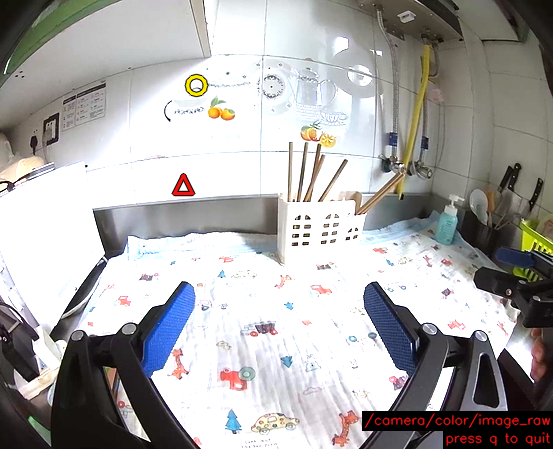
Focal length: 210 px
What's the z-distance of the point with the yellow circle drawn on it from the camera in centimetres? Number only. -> 39.1
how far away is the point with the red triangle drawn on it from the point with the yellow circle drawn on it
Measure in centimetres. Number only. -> 24.5
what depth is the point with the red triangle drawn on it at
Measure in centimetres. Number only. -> 47.7
